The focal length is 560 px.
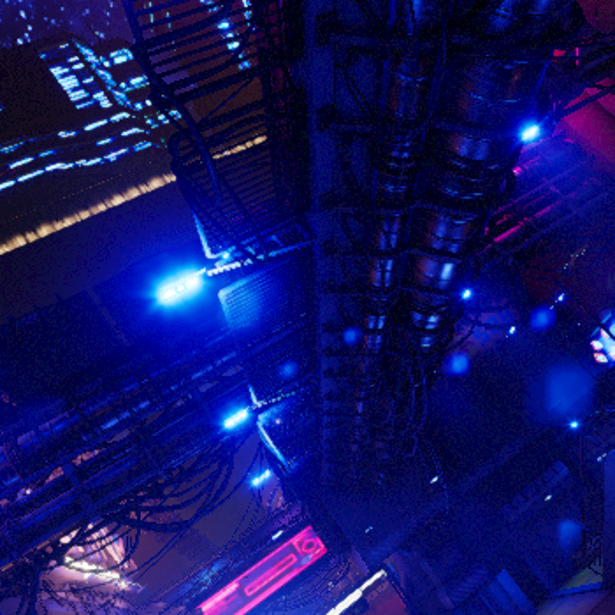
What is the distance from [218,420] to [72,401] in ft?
18.0

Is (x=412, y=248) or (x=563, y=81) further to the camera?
(x=563, y=81)

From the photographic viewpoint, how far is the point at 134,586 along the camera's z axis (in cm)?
4270

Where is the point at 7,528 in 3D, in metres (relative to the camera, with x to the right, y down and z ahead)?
(-10.00, 7.63, 20.60)

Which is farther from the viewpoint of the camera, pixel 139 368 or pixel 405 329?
pixel 139 368

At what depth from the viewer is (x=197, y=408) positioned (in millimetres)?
23536

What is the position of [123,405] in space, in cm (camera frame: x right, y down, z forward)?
(-685, 386, 2288)

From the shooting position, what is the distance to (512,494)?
31.2 m

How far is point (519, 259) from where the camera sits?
1098 inches

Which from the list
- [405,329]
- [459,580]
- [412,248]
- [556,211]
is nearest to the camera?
[412,248]

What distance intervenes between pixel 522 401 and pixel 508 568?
10182 millimetres

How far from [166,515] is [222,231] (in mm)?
52946

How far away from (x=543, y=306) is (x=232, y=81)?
116ft

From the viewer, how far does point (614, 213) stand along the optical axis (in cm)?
2841

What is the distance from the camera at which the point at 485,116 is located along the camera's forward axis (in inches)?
361

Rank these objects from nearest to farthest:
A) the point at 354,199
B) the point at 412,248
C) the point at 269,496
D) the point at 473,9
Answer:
the point at 473,9
the point at 354,199
the point at 412,248
the point at 269,496

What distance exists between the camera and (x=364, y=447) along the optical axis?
2516 centimetres

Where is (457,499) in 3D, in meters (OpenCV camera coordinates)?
(9.19, 11.73, 32.37)

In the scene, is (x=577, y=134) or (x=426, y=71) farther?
(x=577, y=134)

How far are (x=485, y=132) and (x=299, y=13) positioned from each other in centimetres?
339

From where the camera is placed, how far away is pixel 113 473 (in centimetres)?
2149

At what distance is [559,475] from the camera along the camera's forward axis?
31.5 metres

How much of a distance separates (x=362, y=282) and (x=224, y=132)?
237 inches
